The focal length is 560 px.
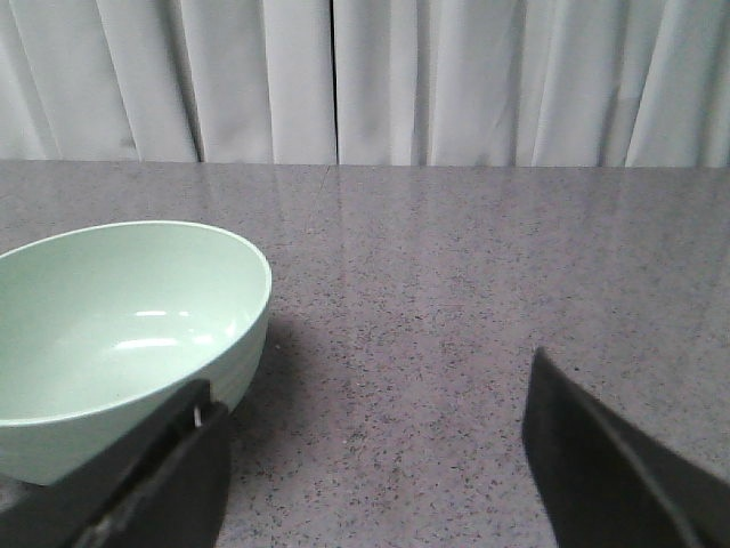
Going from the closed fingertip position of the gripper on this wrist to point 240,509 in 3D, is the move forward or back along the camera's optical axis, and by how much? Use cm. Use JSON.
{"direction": "forward", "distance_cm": 19.9}

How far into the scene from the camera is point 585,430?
88mm

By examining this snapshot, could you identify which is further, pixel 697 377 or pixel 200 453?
pixel 697 377

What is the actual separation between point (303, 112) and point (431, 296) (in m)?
0.374

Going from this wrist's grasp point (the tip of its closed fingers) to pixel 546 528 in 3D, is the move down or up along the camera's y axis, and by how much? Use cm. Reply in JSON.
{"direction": "down", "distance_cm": 11.0}

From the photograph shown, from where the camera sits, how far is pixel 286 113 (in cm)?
75.9

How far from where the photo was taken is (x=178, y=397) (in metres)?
0.102

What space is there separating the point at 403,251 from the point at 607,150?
374mm

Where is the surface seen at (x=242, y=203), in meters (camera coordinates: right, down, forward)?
(-0.144, -0.069, 0.678)

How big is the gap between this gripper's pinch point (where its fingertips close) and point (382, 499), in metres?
0.228

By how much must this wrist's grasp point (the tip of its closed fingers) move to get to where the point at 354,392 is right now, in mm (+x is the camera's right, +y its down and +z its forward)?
(-8, 60, 278)

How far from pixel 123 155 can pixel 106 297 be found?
18.16 inches

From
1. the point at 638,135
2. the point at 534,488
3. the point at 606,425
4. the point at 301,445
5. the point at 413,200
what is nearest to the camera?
the point at 606,425

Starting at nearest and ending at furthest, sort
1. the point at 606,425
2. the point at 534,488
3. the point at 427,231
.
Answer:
the point at 606,425 < the point at 534,488 < the point at 427,231

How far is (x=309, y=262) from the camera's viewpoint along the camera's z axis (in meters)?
0.556

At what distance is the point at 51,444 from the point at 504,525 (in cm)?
22.9

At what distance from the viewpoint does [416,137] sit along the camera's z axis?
30.25 inches

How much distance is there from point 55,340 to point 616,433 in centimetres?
39.8

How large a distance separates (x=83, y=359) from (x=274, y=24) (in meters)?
0.480

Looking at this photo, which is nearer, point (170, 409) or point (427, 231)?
point (170, 409)

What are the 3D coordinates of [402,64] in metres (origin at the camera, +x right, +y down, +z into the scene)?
(0.052, -0.251, 0.723)

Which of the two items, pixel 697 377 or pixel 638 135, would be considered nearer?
pixel 697 377

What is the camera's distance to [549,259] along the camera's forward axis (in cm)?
54.9

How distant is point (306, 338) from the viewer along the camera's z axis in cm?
44.8

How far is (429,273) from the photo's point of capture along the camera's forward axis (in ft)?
1.744

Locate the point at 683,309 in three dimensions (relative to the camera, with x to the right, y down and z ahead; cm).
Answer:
(26.8, 4.1, 47.2)

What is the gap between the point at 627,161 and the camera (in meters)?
0.761
